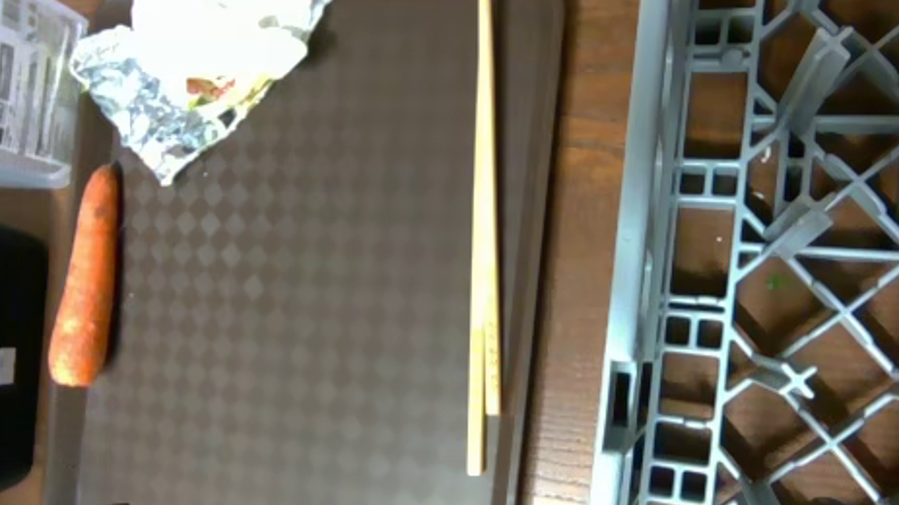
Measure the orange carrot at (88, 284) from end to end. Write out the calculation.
Physical span ≈ 13.6 cm
Edges: (72, 386), (108, 166)
Span in pixels = √((108 − 72)² + (386 − 166)²) = 223 px
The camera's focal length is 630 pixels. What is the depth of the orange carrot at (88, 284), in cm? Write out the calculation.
Distance = focal length × physical span / span in pixels = 630 × 13.6 / 223 = 38.4 cm
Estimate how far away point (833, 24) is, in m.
0.265
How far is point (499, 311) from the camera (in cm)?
31.4
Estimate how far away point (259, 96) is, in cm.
36.0
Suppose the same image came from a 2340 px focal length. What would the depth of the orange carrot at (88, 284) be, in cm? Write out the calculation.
Distance = focal length × physical span / span in pixels = 2340 × 13.6 / 223 = 142.7 cm
